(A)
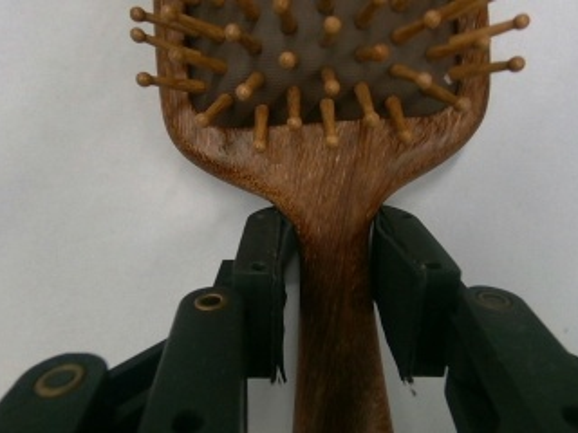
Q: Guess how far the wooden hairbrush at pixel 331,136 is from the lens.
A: Around 8.0cm.
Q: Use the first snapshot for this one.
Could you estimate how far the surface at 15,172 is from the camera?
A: Around 11.2cm.
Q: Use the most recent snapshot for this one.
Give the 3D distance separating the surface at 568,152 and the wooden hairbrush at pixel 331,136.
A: Around 7.6cm.
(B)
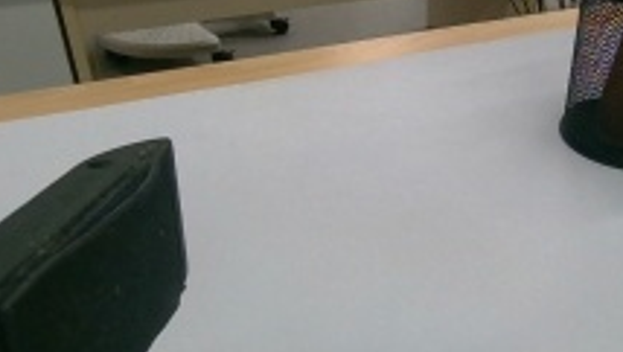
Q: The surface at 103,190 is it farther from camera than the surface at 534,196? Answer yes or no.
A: No.
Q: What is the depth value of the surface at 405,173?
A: Around 34.4cm.
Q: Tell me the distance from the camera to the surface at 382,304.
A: Around 26.1cm.
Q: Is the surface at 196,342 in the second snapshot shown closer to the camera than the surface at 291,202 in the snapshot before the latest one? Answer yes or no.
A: No.
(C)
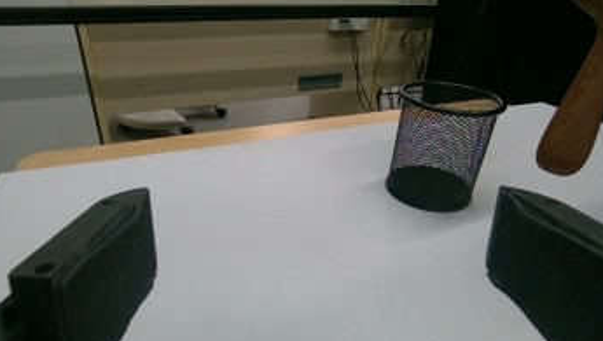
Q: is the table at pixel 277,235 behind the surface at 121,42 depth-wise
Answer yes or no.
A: No.
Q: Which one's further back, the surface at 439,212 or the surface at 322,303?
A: The surface at 439,212.
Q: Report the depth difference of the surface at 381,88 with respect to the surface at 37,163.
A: Around 133.5cm.
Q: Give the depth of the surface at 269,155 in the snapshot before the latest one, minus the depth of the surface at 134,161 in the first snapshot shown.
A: 25.7cm.
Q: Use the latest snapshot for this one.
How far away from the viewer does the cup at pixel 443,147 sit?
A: Around 32.8cm.
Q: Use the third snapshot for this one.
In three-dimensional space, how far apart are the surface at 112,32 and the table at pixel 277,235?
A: Around 120.3cm.
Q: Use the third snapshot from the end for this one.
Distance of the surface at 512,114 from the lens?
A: Around 11.0cm.
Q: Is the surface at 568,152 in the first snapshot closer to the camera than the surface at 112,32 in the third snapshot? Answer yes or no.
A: Yes.
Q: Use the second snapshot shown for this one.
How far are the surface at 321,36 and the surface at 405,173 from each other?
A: Around 187.1cm.
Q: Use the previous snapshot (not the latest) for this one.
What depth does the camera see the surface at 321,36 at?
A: Around 215.4cm.
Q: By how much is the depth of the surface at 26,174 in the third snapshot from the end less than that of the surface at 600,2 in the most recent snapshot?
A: 14.7cm.
